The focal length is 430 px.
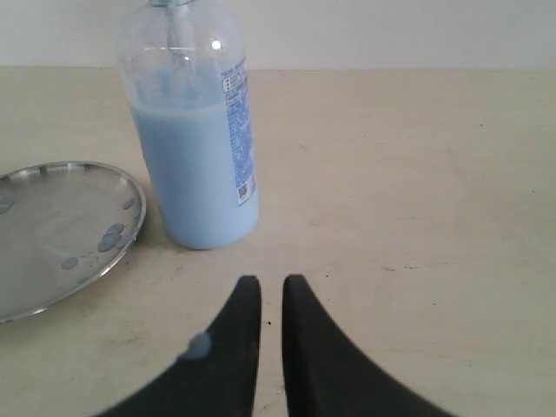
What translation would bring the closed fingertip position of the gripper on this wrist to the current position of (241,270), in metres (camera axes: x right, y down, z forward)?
(-0.027, 0.030, 0.220)

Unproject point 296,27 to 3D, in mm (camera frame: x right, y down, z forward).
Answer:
(28, -236, 612)

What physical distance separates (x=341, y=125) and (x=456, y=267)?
23.8 cm

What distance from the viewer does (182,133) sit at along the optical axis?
0.285 metres

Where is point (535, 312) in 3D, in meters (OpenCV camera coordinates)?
(0.177, 0.082, 0.296)

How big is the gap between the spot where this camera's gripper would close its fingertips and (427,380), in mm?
187

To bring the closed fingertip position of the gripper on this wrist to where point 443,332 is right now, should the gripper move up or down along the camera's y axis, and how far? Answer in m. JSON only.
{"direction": "down", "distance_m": 0.061}

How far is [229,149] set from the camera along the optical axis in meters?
0.310

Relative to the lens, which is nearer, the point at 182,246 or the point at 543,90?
the point at 182,246

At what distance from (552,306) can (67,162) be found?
45.1cm

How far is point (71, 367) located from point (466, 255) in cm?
29.6

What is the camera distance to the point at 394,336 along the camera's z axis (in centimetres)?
28.6

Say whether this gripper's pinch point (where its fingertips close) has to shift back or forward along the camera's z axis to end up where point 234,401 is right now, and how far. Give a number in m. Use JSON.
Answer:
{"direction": "back", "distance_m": 0.058}

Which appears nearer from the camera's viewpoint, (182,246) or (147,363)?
(147,363)

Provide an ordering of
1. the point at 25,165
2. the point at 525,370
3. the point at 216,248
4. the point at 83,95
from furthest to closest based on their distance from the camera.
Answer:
the point at 83,95, the point at 25,165, the point at 216,248, the point at 525,370

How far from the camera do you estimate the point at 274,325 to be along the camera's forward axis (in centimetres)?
9.9

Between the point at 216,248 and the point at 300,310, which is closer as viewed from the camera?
the point at 300,310

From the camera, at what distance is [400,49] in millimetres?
613

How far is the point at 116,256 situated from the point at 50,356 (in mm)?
81

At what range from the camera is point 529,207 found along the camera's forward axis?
382mm

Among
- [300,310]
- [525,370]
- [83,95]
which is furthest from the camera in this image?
[83,95]

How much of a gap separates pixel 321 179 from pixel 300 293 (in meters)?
0.332

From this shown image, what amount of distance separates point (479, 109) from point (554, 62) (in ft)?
0.564

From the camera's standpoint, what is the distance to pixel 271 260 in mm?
346

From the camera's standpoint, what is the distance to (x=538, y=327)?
0.287 m

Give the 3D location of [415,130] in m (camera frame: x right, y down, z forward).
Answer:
(0.161, -0.072, 0.497)

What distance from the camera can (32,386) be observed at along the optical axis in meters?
0.271
